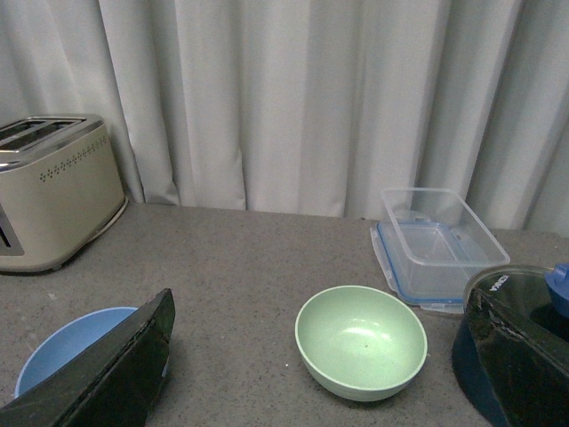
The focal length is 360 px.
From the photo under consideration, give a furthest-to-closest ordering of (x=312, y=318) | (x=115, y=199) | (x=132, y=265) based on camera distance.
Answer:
(x=115, y=199) > (x=132, y=265) > (x=312, y=318)

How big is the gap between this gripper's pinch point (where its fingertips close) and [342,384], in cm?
25.4

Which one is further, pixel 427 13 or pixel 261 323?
pixel 427 13

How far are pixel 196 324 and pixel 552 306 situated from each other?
39.4cm

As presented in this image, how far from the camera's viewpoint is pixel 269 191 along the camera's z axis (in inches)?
26.71

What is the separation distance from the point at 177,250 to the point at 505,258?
0.49m

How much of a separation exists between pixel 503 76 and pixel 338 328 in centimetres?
47.9

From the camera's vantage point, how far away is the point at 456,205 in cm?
60.7

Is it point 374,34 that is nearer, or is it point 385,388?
point 385,388

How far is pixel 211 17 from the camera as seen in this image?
0.53m

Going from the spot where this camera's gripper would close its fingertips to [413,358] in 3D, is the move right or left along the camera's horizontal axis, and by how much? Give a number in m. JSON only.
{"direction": "right", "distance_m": 0.125}

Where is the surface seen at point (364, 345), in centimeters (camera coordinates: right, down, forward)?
(9.3, 14.8, 41.0)

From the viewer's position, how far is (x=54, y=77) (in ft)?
2.08

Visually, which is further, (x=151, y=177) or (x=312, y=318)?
(x=151, y=177)

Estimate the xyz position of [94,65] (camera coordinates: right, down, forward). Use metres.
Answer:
(-0.324, -0.260, 0.597)

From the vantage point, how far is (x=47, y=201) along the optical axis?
50.9 centimetres

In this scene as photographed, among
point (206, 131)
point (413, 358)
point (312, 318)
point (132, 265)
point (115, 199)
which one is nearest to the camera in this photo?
point (413, 358)

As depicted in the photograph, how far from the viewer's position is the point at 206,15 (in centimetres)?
52.4

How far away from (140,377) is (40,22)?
2.392 feet

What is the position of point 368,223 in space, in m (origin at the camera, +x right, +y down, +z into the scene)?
(0.157, 0.011, 0.662)

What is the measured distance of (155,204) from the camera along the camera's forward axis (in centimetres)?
74.5

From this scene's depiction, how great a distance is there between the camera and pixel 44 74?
629mm

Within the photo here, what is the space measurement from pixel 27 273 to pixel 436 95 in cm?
72.3

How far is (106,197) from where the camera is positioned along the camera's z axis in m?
0.65

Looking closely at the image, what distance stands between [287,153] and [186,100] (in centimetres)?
19.3

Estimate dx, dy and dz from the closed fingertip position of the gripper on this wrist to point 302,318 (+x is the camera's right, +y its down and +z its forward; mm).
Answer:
(12, 87, 286)

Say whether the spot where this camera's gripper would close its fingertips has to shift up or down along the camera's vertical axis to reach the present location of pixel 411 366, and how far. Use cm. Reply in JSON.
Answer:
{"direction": "down", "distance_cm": 12.8}
